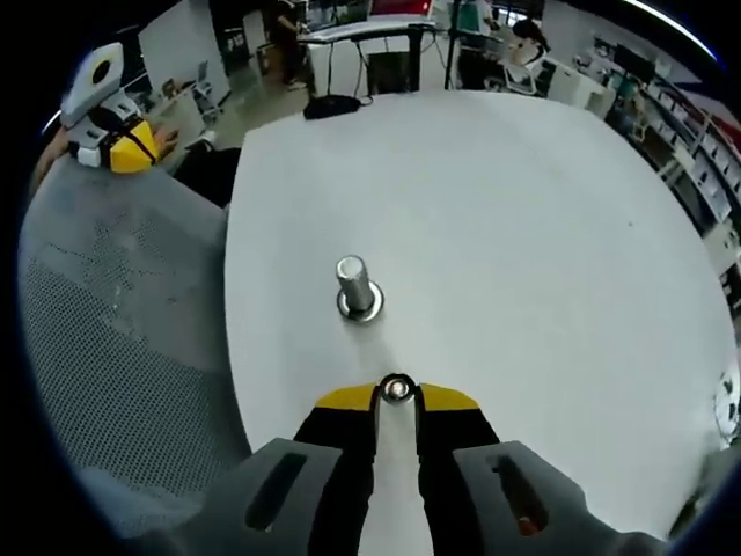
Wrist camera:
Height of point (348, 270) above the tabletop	0.07 metres
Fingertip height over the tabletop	0.06 metres
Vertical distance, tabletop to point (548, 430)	0.00 metres
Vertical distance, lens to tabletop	0.20 metres
